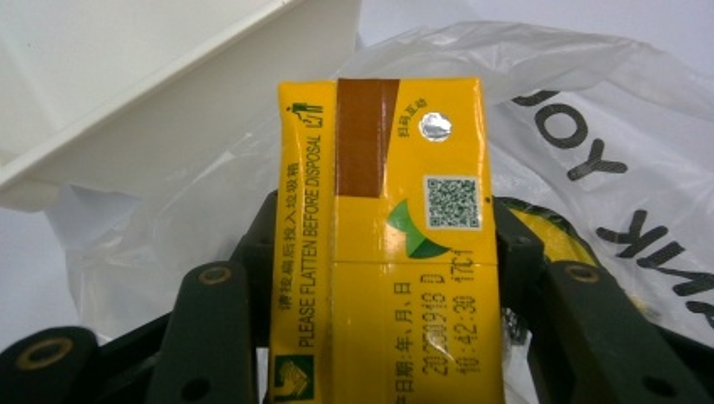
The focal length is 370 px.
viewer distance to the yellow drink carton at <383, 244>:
7.5 cm
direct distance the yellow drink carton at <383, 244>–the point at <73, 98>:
23.5 cm
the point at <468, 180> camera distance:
7.7 cm
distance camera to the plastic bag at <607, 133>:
18.9 cm
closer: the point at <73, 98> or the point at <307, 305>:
the point at <307, 305>
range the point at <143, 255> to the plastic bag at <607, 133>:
22.2 cm
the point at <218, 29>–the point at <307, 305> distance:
20.8 cm
